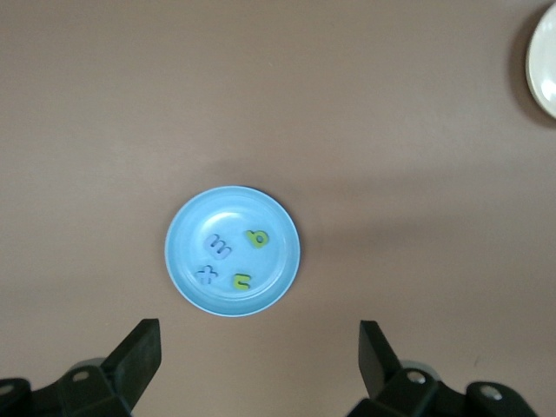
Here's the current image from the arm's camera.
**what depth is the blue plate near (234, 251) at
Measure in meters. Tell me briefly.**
The range from the camera to the blue plate near (234, 251) is 0.523 meters.

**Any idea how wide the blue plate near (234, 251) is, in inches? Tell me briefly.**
The true width of the blue plate near (234, 251) is 7.9 inches.

